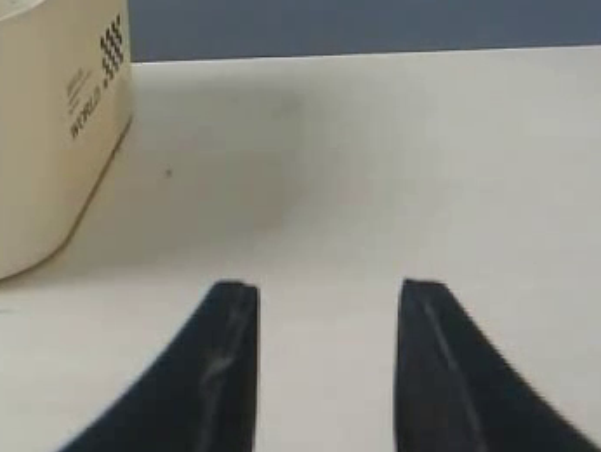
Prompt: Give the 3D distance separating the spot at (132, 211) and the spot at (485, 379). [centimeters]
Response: 45.2

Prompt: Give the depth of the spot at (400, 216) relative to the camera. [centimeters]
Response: 50.9

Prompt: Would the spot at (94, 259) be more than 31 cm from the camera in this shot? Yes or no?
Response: yes

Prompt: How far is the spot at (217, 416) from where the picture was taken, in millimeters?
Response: 87

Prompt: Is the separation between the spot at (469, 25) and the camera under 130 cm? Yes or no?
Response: yes

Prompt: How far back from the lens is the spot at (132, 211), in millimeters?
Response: 526

